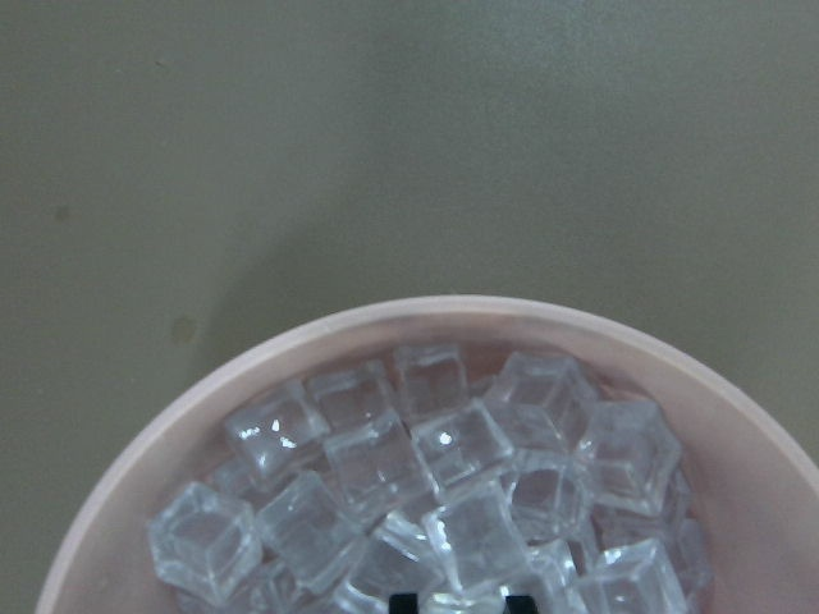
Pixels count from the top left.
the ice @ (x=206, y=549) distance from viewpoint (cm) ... 16
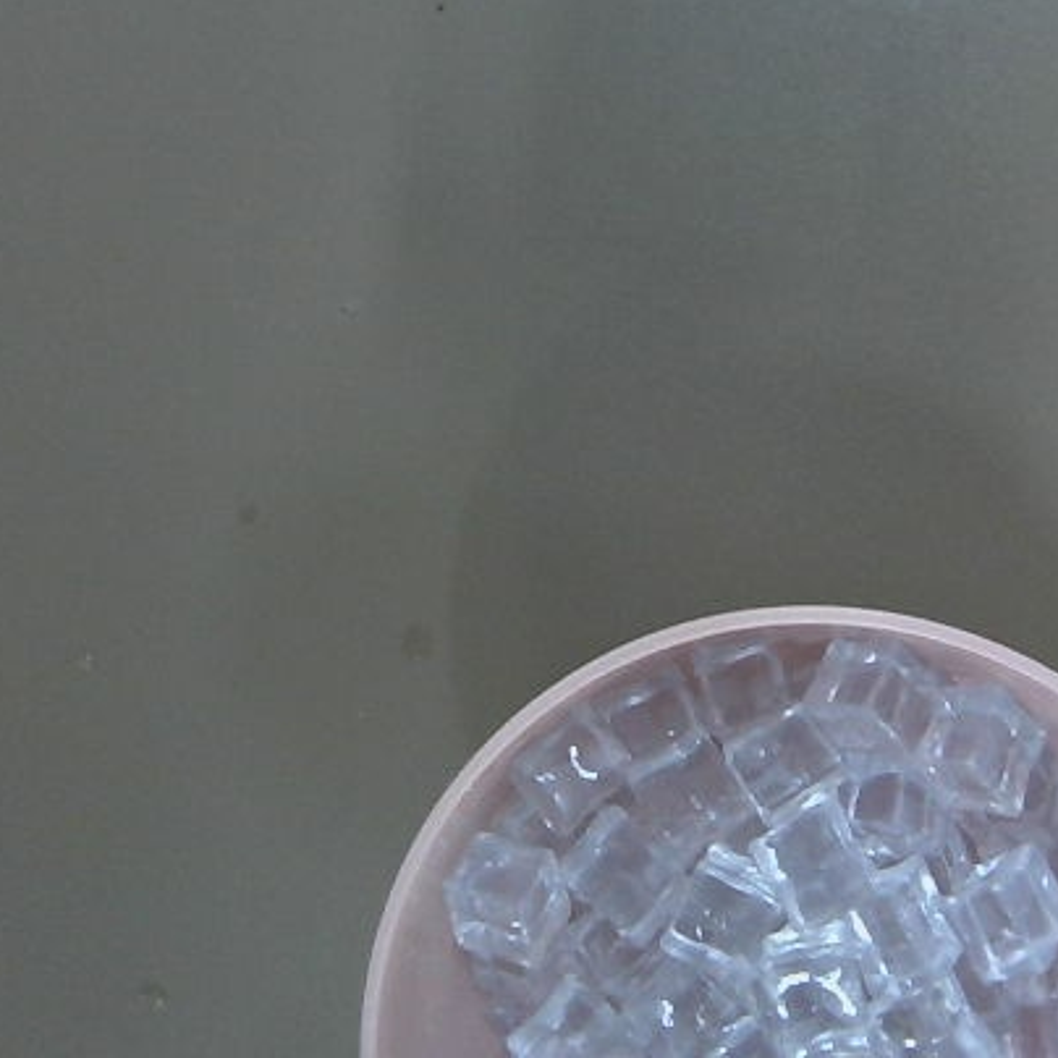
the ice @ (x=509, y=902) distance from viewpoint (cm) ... 30
